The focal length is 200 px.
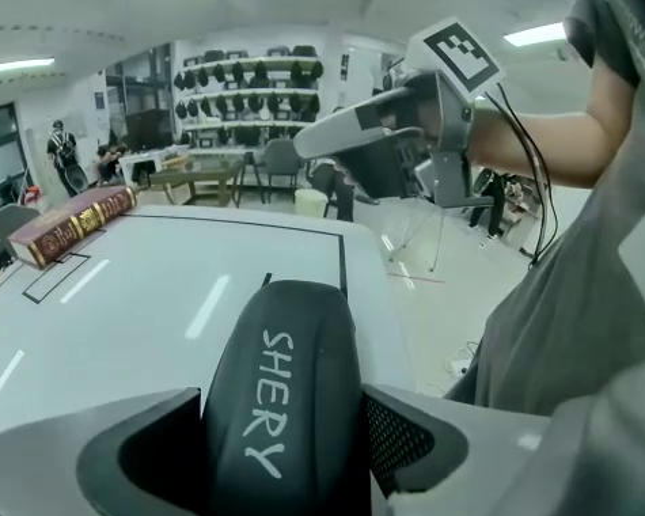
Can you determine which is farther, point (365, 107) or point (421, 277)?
point (421, 277)

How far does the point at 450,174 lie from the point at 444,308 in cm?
153.0

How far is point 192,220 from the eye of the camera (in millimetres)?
277

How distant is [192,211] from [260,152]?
2.641 meters

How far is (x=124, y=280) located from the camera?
0.153 metres

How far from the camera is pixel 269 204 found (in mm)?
2607

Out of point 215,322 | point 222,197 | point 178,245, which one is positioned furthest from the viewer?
point 222,197

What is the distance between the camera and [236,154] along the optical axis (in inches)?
103.82

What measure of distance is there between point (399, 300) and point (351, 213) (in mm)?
1034

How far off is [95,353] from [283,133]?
118.86 inches

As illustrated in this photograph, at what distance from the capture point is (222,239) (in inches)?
9.51

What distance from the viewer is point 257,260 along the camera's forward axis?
0.217 metres

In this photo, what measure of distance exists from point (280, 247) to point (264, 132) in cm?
292.4

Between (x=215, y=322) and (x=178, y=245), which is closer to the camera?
(x=215, y=322)

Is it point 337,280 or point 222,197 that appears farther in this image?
point 222,197

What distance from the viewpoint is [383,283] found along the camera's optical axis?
0.216 m

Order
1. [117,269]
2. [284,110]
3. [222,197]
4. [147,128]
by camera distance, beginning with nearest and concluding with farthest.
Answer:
[117,269] < [222,197] < [147,128] < [284,110]

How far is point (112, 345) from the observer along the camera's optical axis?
9.7cm

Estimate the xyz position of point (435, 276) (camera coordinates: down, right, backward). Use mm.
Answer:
(139, 973, -1709)

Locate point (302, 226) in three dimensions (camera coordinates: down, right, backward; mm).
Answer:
(-47, -29, -300)

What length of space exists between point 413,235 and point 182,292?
2.407 m

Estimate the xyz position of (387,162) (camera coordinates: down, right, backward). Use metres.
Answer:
(-0.089, 0.062, -0.186)

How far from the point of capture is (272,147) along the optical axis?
2.126 meters
